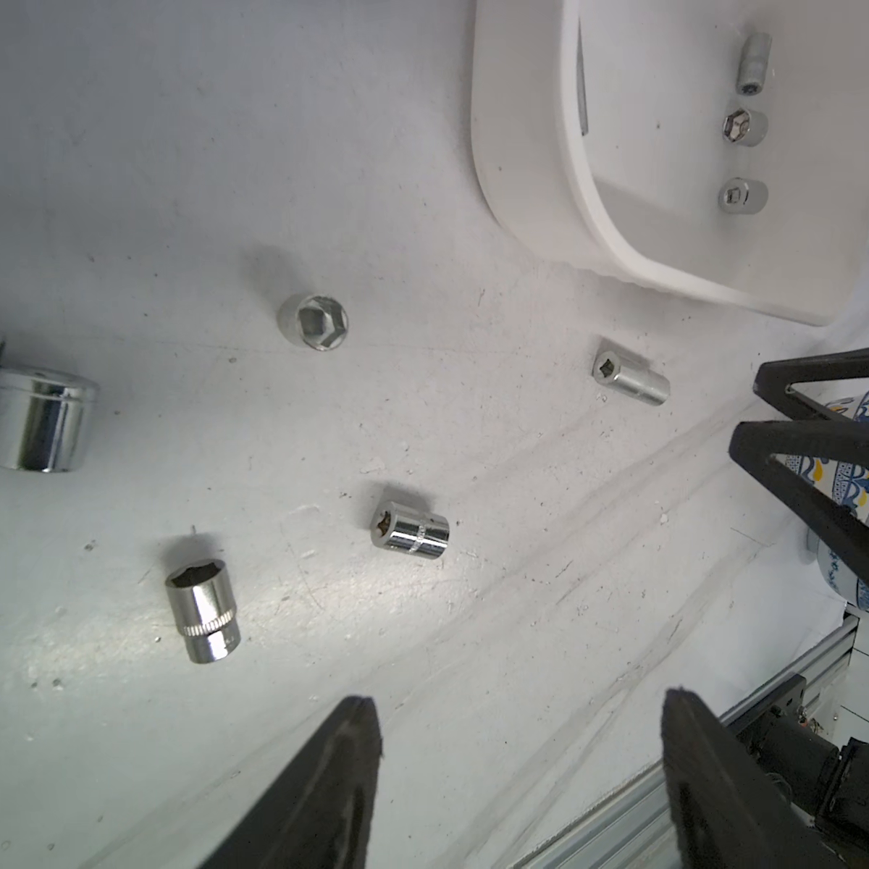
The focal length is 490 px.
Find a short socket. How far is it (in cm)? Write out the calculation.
Location: (200, 586)
Edges: (192, 564), (219, 660)
Size in pixels = sqrt((219 - 192)**2 + (660 - 564)**2) = 100 px
Physical size ~ 2.8 cm
Distance = focal length * physical size / size in pixels = 490 * 2.8 / 100 = 13.7 cm
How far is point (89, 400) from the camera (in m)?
0.12
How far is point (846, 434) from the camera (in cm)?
16.7
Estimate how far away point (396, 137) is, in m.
0.16
